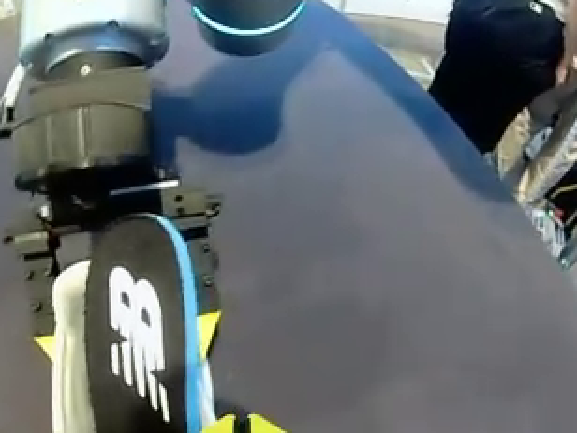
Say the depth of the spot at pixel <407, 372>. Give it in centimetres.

I'd say 27.2 centimetres.

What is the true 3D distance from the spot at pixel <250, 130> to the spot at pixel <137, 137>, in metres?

~0.258 metres

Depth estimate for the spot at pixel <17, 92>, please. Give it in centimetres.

The depth is 20.8 centimetres.

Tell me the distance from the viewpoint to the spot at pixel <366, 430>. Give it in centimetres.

24.1 centimetres.

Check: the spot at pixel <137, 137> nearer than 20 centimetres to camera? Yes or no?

Yes

